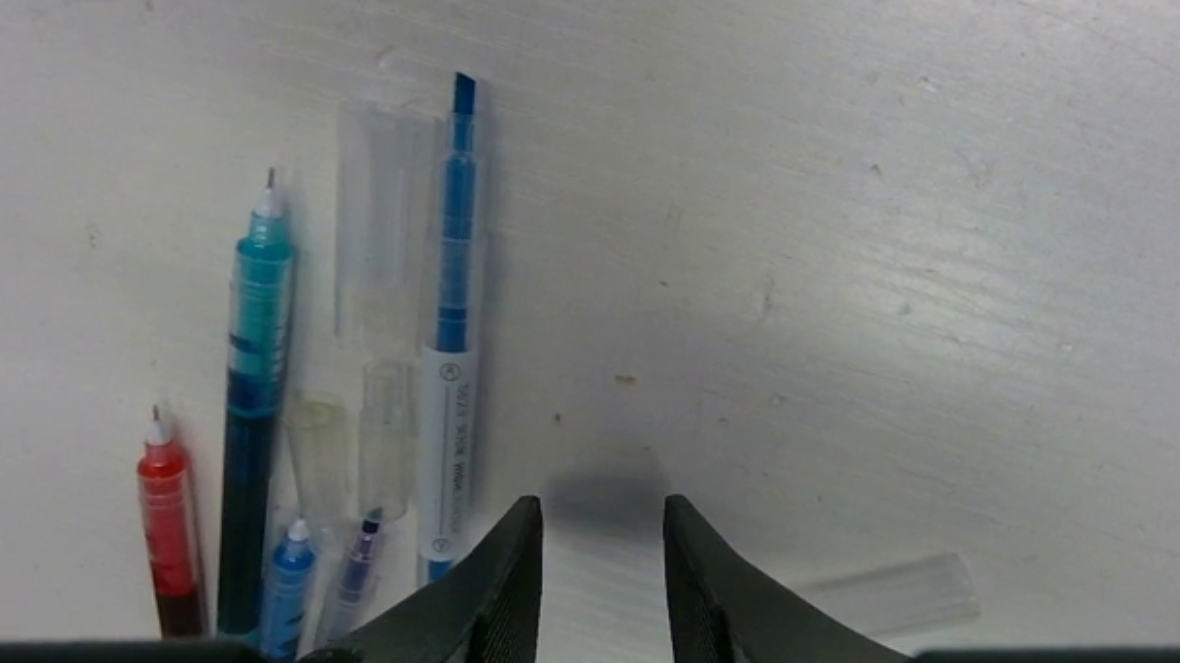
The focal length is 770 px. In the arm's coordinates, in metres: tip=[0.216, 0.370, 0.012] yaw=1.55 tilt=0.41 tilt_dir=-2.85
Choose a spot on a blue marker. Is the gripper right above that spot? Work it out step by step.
Blue marker: at (292, 562)
Spot straight below the gripper: (607, 487)
Offset right in the image ≈ -0.070 m
Offset up in the image ≈ -0.023 m
Image right, in the arm's axes = (cos(yaw), sin(yaw)) = (cos(1.55), sin(1.55)) = (0.021, 1.000)
Image up, in the arm's axes = (-sin(yaw), cos(yaw)) = (-1.000, 0.021)
Move = offset right · image right + offset up · image up = -0.070 · (0.021, 1.000) + (-0.023) · (-1.000, 0.021) = (0.022, -0.070) m
New position = tip + move = (0.216, 0.370) + (0.022, -0.070) = (0.238, 0.300) m
Length of the move = √(0.022² + (-0.070)²) = 0.073 m
Lined up (within 0.02 m)? 0.073 ≥ 0.02, so no
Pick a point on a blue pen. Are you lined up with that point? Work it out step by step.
Blue pen: at (261, 255)
Spot straight below the gripper: (607, 487)
Offset right in the image ≈ -0.059 m
Offset up in the image ≈ 0.047 m
Image right, in the arm's axes = (cos(yaw), sin(yaw)) = (cos(1.55), sin(1.55)) = (0.021, 1.000)
Image up, in the arm's axes = (-sin(yaw), cos(yaw)) = (-1.000, 0.021)
Move = offset right · image right + offset up · image up = -0.059 · (0.021, 1.000) + 0.047 · (-1.000, 0.021) = (-0.048, -0.058) m
New position = tip + move = (0.216, 0.370) + (-0.048, -0.058) = (0.168, 0.312) m
Length of the move = √((-0.048)² + (-0.058)²) = 0.075 m
Lined up (within 0.02 m)? 0.075 ≥ 0.02, so no
